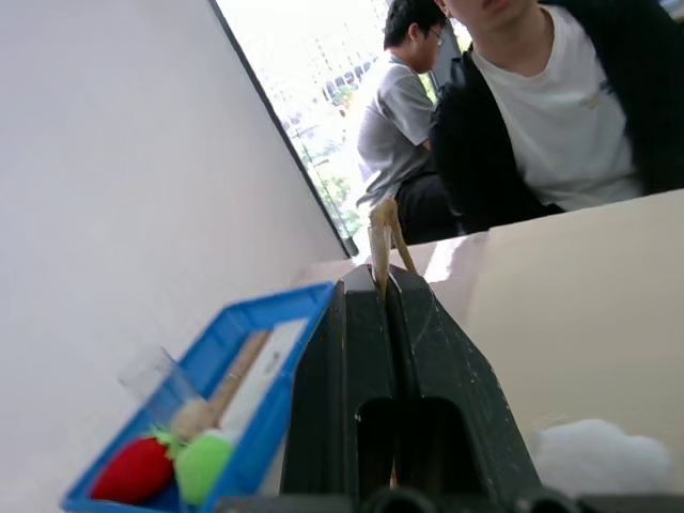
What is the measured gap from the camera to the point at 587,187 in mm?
844

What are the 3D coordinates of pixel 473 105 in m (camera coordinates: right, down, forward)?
(0.263, -0.306, 0.835)

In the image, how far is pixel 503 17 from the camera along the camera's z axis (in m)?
0.703

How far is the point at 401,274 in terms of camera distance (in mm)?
83

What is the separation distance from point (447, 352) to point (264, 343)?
22.20 inches

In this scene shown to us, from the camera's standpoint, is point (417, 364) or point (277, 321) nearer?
point (417, 364)

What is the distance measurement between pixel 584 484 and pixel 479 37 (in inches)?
29.43

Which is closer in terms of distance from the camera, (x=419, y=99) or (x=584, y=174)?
(x=584, y=174)

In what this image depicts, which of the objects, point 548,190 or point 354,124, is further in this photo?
point 354,124

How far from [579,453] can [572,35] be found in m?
0.759

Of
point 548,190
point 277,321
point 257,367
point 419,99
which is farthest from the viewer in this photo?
point 419,99

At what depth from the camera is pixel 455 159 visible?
0.898 m

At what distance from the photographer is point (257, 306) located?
27.58 inches

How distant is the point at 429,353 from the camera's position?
0.064m

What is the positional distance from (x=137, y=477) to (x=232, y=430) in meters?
0.111

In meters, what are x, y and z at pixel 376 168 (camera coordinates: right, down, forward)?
(0.115, -0.297, 1.385)

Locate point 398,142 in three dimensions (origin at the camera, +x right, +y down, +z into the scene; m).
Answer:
(0.177, -0.365, 1.323)

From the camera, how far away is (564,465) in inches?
10.77

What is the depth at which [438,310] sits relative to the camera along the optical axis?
0.237 feet

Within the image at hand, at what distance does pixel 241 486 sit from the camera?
1.299 feet

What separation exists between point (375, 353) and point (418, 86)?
1258 mm

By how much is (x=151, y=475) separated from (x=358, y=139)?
1.132 meters

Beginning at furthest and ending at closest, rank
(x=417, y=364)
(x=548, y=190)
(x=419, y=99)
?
(x=419, y=99) > (x=548, y=190) > (x=417, y=364)
